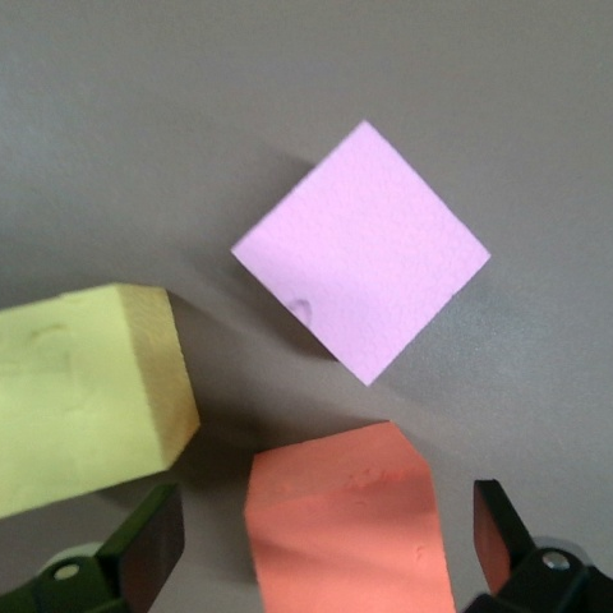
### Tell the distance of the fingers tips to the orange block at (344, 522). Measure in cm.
1.2 cm

